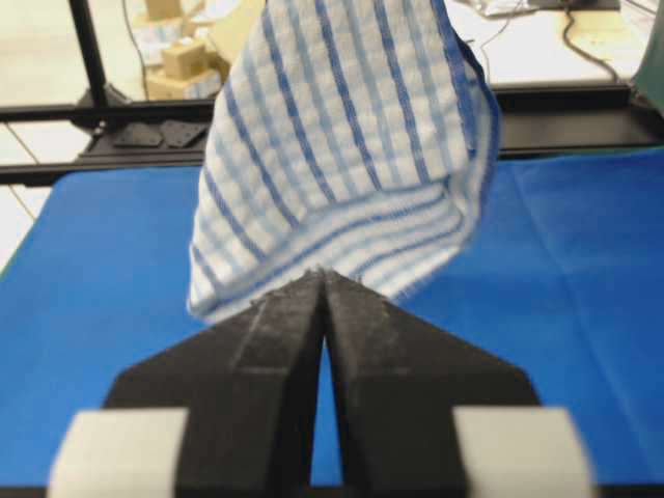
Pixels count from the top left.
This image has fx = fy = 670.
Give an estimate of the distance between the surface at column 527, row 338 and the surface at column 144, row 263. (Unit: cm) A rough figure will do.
34
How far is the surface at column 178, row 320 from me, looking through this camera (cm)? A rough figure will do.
55
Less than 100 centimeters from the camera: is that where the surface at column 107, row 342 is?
Yes
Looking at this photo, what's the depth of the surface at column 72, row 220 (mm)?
679
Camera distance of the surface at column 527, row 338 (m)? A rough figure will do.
0.52
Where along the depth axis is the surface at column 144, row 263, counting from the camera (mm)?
616
